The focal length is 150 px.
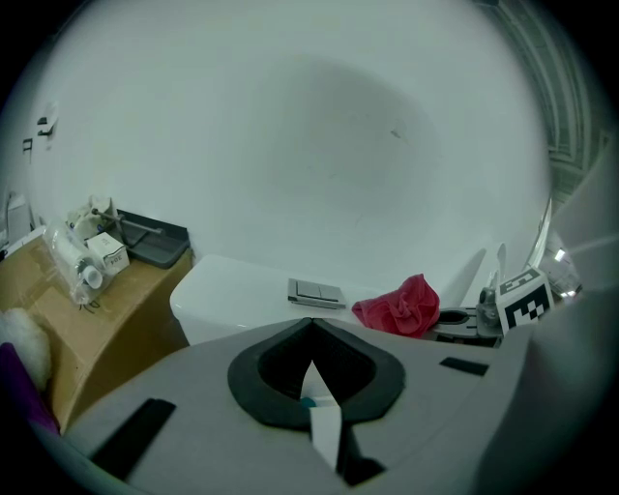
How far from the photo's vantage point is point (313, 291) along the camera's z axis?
0.205 metres

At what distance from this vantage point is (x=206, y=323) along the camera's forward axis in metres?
0.133

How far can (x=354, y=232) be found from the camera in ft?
1.111

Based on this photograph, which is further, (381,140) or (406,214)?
(406,214)

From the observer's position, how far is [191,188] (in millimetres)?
256

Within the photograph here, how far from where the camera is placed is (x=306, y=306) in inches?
7.32

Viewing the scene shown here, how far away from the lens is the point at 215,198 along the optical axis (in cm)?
27.3

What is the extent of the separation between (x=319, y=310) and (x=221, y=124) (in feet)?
1.247

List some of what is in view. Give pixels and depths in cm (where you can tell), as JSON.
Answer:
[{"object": "cloth", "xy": [398, 306]}, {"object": "tank", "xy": [243, 295], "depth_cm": 17.4}]

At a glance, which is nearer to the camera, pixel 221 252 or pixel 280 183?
pixel 280 183

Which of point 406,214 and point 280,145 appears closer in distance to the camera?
point 280,145

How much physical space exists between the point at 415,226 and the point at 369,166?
0.694 feet

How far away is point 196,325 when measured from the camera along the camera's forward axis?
0.138 m

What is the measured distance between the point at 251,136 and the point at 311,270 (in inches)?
12.93

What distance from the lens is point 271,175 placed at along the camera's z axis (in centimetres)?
26.9

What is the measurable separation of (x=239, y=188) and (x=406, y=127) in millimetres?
396

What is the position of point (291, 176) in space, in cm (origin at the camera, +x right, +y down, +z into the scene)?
(-3.7, -14.0, 27.4)

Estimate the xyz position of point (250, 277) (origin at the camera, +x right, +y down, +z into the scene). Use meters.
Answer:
(-0.089, 0.047, 0.206)
